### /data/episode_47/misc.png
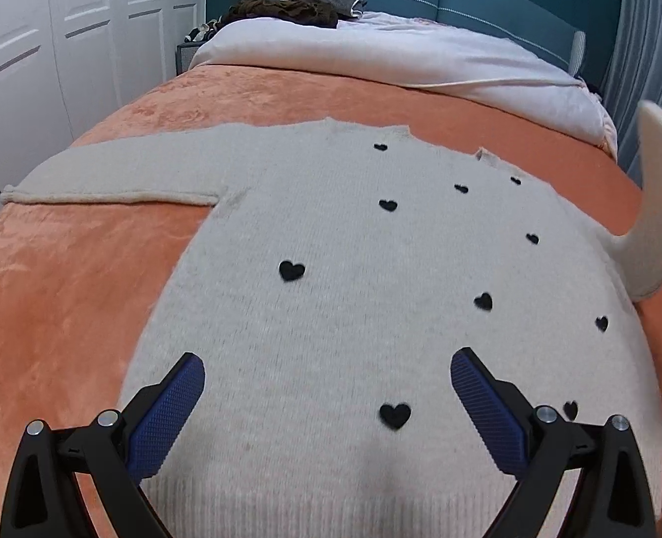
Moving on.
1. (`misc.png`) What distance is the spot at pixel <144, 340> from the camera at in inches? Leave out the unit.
6.4
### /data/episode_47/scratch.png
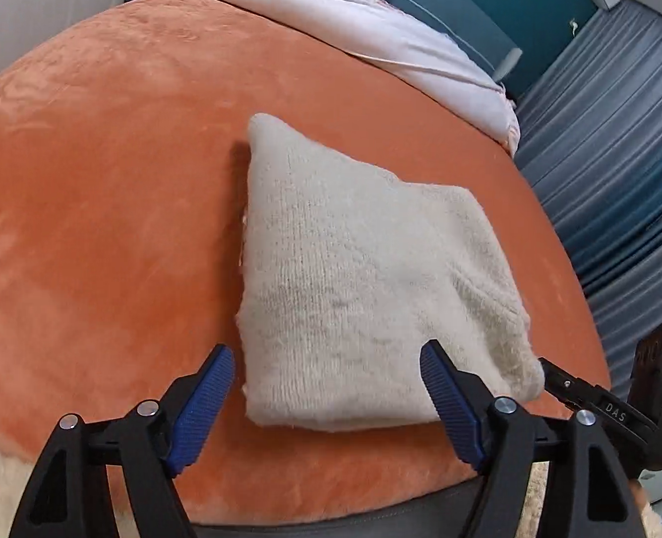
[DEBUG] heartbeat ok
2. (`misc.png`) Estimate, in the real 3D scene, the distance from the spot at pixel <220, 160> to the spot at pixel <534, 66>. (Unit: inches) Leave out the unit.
48.0
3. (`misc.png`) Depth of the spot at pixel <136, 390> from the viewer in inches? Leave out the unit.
5.5
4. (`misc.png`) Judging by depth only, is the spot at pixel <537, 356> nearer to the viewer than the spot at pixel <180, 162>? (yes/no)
Yes.
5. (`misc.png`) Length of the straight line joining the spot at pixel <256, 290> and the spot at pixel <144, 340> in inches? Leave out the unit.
3.3
